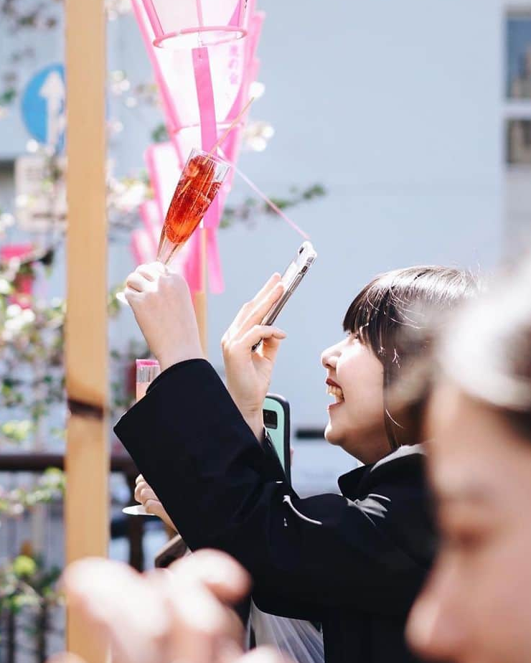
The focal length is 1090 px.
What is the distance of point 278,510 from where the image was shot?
1.25 metres

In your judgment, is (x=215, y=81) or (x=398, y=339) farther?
(x=215, y=81)

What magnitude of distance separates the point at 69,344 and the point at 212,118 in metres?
0.53

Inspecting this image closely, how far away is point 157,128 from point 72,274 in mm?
2855

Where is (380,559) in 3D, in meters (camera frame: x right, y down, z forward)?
(0.13, 0.25, 1.23)

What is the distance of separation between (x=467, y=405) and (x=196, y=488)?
653 mm

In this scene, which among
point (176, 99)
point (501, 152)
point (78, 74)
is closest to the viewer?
point (78, 74)

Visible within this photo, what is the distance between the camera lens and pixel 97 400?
1531 millimetres

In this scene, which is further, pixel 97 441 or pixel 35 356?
pixel 35 356

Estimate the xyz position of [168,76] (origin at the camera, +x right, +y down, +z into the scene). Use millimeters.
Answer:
(-173, -454, 1930)

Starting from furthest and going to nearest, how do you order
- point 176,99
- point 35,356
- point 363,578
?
1. point 35,356
2. point 176,99
3. point 363,578

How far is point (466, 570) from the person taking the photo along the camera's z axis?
0.56 m

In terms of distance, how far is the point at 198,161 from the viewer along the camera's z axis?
1.56m

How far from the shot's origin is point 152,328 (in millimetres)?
1268

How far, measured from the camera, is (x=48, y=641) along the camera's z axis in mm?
3843

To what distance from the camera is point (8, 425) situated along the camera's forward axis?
12.4 ft

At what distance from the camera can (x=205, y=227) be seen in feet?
7.05

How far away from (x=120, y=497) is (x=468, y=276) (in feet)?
13.6

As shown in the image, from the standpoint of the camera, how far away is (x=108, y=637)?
524 millimetres

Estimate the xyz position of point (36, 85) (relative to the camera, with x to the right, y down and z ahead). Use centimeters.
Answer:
(-92, -99, 437)

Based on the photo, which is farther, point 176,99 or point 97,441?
point 176,99

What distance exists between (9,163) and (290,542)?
7645mm

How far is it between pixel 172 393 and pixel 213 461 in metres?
0.09
